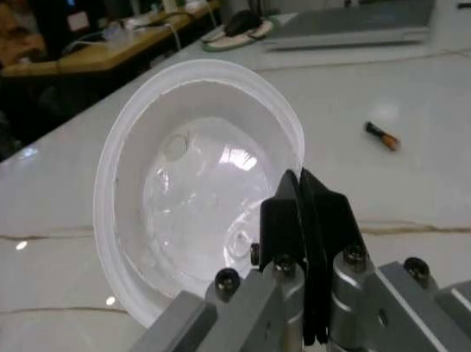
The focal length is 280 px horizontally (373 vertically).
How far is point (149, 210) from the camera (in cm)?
15.2
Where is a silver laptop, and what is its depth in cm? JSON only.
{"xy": [388, 21], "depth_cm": 48.1}
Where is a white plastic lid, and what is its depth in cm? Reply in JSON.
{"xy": [203, 145], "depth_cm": 15.6}
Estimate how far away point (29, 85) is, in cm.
144.9
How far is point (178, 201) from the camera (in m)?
0.153
